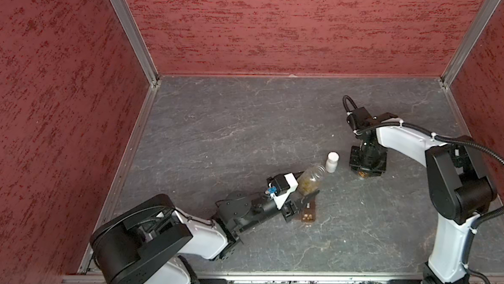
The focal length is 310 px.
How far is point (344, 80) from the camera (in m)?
1.229
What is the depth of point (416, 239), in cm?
85.4
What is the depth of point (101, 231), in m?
0.463
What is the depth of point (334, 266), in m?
0.807
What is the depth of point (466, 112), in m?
1.160
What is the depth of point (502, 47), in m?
0.962
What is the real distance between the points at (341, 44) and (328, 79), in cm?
16.0
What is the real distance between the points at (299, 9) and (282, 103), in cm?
34.6
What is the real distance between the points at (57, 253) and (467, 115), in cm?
134.9
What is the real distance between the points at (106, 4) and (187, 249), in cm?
81.0
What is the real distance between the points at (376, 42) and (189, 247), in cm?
91.1
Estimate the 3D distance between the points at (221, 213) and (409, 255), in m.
0.532
